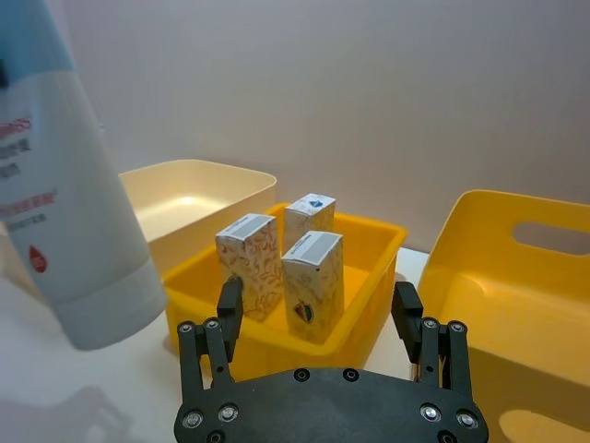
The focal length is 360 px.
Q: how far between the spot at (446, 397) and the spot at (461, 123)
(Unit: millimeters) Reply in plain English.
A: approx 410mm
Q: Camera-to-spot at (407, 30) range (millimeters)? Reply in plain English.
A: 441mm.
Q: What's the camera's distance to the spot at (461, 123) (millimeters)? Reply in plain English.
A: Approximately 449mm.
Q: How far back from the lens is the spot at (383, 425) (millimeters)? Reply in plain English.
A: 106mm.
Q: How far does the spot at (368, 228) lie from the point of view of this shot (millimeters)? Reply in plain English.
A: It's roughly 449mm from the lens.
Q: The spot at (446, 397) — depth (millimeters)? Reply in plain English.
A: Close to 114mm.
